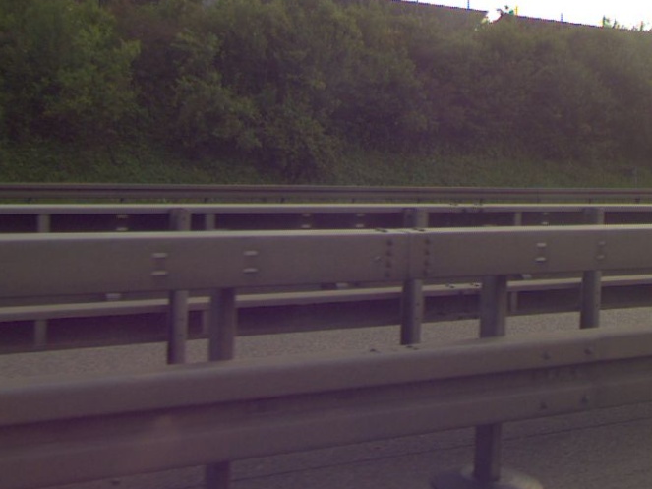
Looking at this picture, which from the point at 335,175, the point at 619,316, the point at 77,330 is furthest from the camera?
the point at 335,175

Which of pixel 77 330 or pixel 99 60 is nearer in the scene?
pixel 77 330

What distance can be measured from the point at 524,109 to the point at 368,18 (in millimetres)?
6336

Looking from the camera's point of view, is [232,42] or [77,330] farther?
[232,42]

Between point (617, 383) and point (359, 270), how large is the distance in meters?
1.26

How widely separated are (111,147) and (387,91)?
9.16 m

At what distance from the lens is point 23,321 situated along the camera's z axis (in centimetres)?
460

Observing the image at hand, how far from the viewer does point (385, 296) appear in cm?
545

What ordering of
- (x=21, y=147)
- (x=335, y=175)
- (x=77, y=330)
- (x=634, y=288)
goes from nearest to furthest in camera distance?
(x=77, y=330)
(x=634, y=288)
(x=21, y=147)
(x=335, y=175)

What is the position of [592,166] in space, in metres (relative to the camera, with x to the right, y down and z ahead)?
(9.44, -2.65, 33.58)

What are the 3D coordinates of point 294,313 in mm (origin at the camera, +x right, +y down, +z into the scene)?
(-159, 351, 5275)

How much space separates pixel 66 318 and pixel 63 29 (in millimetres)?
23144

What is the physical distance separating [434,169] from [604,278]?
78.8 ft

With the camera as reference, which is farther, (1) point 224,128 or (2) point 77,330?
(1) point 224,128

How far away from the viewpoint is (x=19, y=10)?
27.9 meters

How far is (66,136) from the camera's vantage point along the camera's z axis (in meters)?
26.4

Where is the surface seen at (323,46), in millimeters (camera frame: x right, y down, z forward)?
(-70, -5762, 29058)

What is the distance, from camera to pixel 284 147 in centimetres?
2740

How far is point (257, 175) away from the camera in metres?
27.0

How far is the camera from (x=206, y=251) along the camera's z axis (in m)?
3.43

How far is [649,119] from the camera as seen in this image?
35.1 m

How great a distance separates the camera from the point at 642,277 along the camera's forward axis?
21.4 feet

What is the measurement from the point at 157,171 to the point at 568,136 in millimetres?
15356
